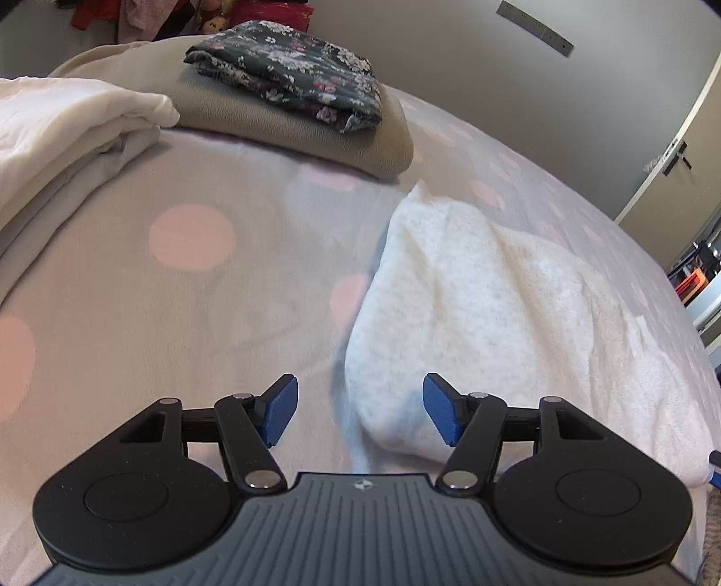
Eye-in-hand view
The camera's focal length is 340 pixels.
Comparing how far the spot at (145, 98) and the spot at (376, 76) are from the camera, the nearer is the spot at (145, 98).
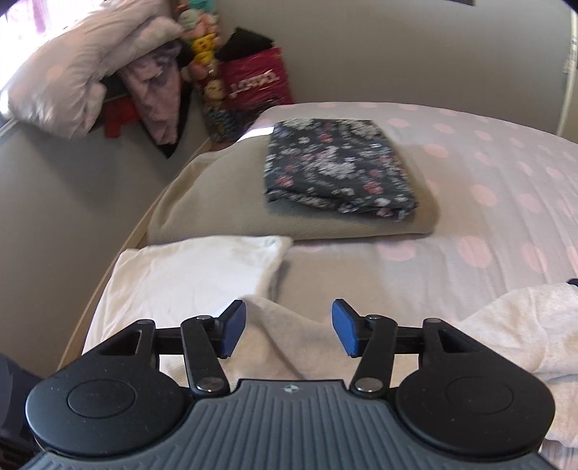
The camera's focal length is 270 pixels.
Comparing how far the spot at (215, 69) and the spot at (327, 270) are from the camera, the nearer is the spot at (327, 270).
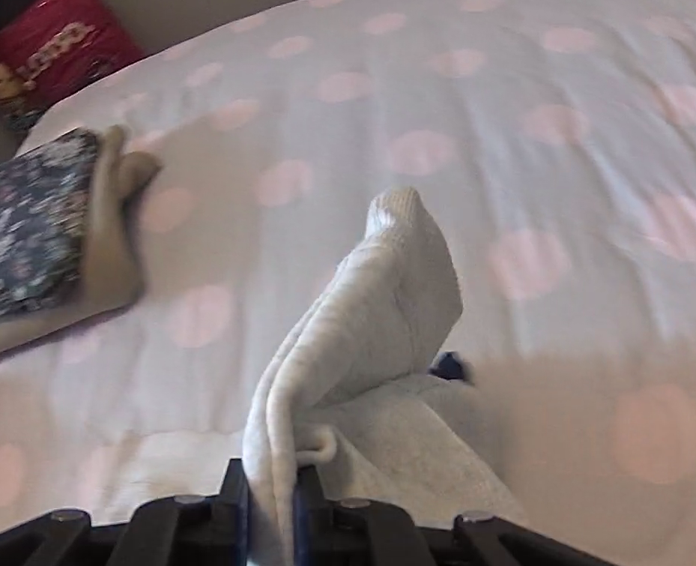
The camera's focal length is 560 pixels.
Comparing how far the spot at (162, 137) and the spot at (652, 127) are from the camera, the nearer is the spot at (652, 127).
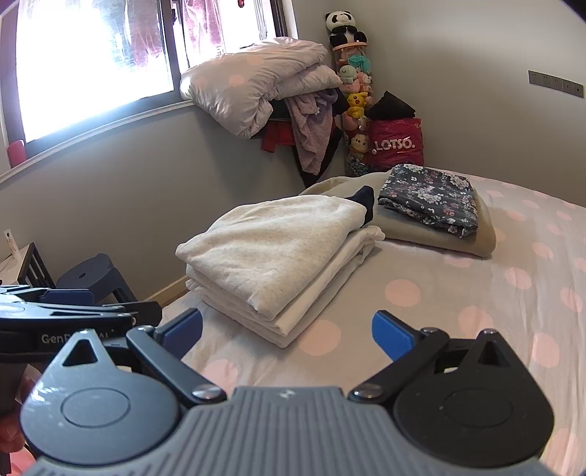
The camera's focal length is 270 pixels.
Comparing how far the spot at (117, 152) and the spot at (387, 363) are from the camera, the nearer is the spot at (387, 363).
